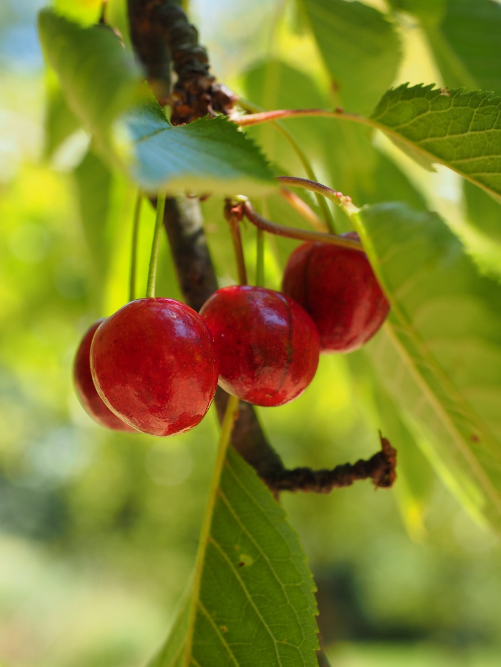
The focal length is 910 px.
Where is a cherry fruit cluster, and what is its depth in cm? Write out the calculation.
Location: (226, 344)
Endpoints: (79, 395), (381, 290)
Size in pixels = √((381 − 79)² + (395 − 290)²) = 320 px
Real size ≈ 5.2 cm
Depth = focal length × real size / size in pixels = 910 × 5.2 / 320 = 14.8 cm
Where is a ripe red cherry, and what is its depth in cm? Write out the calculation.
Location: (156, 366)
Endpoints: (131, 301), (181, 432)
Size in pixels = √((181 − 131)² + (432 − 301)²) = 140 px
Real size ≈ 2.1 cm
Depth = focal length × real size / size in pixels = 910 × 2.1 / 140 = 13.7 cm
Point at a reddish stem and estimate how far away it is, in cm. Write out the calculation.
Location: (297, 232)
Endpoints: (242, 212), (363, 249)
Size in pixels = √((363 − 242)² + (249 − 212)²) = 127 px
Real size ≈ 2.3 cm
Depth = focal length × real size / size in pixels = 910 × 2.3 / 127 = 16.5 cm
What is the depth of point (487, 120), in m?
0.15
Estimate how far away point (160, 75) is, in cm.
21.0
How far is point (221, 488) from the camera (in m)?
0.19
